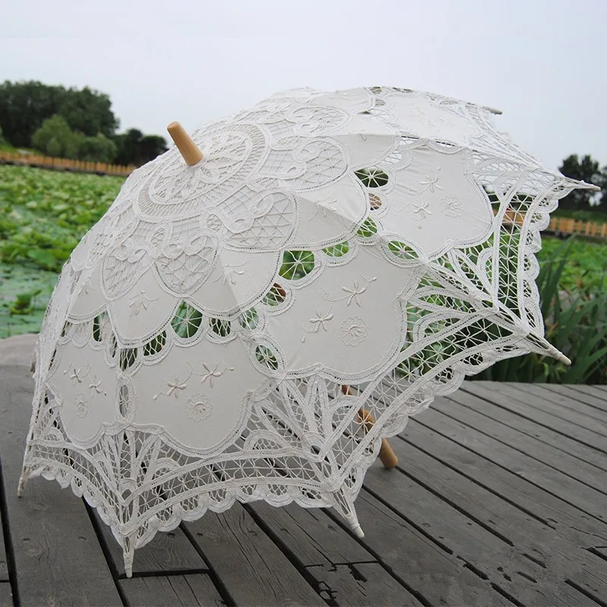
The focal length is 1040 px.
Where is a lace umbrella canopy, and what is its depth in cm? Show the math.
Pixel: (284, 306)
Edges: (20, 488), (520, 151)
Size in pixels = sqrt((520 - 20)^2 + (488 - 151)^2) = 603 px
True size ≈ 75.7 cm
Distance from the camera = focal length * true size / size in pixels = 1040 * 75.7 / 603 = 130.6 cm
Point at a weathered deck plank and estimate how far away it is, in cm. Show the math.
Pixel: (155, 553)
Edges: (106, 548), (204, 561)
Size in pixels = sqrt((204 - 106)^2 + (561 - 548)^2) = 99 px
True size ≈ 13.2 cm
Distance from the camera = focal length * true size / size in pixels = 1040 * 13.2 / 99 = 138.7 cm
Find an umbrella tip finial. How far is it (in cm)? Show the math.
Pixel: (184, 143)
Edges: (171, 123), (196, 161)
Size in pixels = sqrt((196 - 171)^2 + (161 - 123)^2) = 45 px
True size ≈ 6.2 cm
Distance from the camera = focal length * true size / size in pixels = 1040 * 6.2 / 45 = 143.3 cm
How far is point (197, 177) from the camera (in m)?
1.377
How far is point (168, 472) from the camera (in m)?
1.283
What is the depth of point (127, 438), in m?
1.310
